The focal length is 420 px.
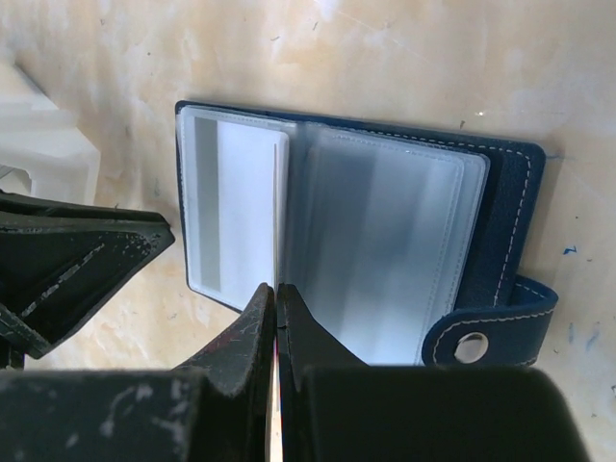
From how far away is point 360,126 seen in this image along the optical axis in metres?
0.151

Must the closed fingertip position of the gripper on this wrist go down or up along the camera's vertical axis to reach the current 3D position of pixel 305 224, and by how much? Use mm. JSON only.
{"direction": "up", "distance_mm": 24}

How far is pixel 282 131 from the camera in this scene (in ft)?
0.529

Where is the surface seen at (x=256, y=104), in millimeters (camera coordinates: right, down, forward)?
(-22, -55, 180)

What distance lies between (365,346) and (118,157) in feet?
0.614

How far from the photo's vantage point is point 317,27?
6.08 inches

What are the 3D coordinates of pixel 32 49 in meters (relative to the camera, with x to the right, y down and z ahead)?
(-0.195, -0.128, 0.284)

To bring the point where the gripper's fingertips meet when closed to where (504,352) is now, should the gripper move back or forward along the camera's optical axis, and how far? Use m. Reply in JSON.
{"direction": "back", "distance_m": 0.031}

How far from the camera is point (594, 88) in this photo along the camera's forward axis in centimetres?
11.2

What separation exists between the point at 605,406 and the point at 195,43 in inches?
8.27

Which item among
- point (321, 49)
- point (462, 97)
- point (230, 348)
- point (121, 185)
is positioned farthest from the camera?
point (121, 185)

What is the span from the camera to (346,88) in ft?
0.504

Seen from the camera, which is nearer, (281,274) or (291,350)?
(291,350)

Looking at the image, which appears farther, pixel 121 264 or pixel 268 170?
pixel 121 264

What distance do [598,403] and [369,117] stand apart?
4.63 inches

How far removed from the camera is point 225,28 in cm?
17.9

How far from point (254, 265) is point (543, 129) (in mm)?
121

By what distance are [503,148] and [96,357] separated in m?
0.353

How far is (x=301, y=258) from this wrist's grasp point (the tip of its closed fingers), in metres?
0.031

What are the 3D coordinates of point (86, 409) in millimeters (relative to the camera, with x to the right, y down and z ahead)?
(-17, 14, 31)

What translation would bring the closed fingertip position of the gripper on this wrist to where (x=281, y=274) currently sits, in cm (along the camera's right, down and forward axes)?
(-0.1, -0.3, 2.9)

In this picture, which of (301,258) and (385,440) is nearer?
(385,440)

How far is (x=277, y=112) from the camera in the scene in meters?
0.174

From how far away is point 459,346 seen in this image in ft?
0.372

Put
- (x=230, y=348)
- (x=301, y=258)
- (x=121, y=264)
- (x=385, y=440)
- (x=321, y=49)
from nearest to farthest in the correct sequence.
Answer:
1. (x=385, y=440)
2. (x=230, y=348)
3. (x=321, y=49)
4. (x=301, y=258)
5. (x=121, y=264)

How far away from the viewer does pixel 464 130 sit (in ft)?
0.438
